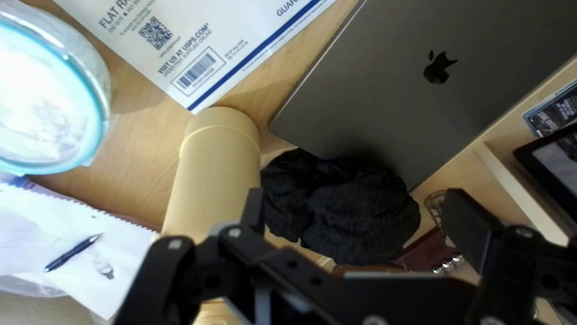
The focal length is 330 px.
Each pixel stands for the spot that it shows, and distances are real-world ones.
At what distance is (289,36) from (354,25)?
68mm

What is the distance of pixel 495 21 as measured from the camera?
357 mm

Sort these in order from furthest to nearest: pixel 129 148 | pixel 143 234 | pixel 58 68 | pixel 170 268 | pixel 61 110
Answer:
pixel 143 234 → pixel 129 148 → pixel 61 110 → pixel 58 68 → pixel 170 268

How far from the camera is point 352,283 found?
0.09m

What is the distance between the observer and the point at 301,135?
0.42m

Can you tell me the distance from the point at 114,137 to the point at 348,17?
315mm

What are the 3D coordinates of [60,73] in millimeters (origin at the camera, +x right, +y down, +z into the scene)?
(-196, -76, 281)

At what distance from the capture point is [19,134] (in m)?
0.32

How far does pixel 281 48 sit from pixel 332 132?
124 millimetres

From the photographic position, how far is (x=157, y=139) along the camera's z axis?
0.42 m

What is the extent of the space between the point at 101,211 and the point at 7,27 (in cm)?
27.3

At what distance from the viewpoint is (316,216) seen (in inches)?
18.93

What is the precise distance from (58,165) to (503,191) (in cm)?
61.9

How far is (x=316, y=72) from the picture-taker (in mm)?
372

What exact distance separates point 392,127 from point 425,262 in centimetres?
31.6

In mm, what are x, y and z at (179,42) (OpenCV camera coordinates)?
(-117, -127, 348)

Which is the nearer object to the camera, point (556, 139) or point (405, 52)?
point (405, 52)

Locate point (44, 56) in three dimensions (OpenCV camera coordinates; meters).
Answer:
(-0.201, -0.087, 0.270)

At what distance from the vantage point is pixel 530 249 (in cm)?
10.6

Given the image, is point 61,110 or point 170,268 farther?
point 61,110

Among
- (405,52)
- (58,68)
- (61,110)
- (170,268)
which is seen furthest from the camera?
(405,52)

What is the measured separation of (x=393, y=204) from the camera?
42.6 centimetres

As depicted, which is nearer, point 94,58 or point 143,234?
point 94,58
